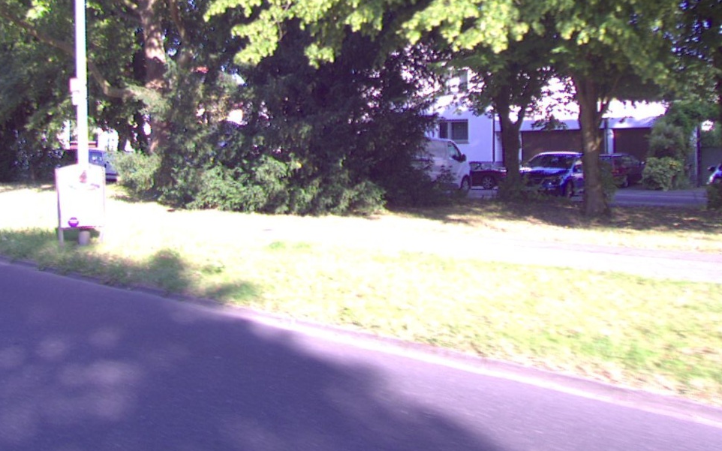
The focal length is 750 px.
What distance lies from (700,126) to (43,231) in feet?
91.6

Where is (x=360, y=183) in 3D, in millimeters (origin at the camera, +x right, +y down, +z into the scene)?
(-12, -996, 18045)

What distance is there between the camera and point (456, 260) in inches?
374

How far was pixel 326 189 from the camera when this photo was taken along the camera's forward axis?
56.1 feet

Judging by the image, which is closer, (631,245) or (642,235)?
(631,245)

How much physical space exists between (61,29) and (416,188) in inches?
522

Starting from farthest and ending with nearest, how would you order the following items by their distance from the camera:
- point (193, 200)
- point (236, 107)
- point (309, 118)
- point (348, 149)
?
point (236, 107) > point (193, 200) > point (348, 149) > point (309, 118)

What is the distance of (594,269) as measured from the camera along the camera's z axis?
8.73 metres

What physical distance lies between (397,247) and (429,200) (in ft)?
24.1

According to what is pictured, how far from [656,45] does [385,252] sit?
538cm

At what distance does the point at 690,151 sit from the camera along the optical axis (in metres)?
32.5

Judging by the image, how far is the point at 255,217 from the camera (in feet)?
54.9

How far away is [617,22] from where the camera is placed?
11.0 m

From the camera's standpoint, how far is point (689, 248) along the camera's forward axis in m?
11.0

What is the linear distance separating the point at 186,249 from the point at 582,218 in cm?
902

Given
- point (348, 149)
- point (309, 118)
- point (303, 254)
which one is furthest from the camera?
point (348, 149)

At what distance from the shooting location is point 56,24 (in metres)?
27.3

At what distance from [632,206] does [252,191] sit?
985 centimetres

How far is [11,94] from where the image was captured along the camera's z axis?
26.3m

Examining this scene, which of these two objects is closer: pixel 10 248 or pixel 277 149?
pixel 10 248

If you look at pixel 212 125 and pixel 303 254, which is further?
pixel 212 125

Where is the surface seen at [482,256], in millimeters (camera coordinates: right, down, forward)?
(1553, 362, 9745)

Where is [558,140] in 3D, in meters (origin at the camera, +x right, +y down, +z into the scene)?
(10.23, -4.32, 38.92)
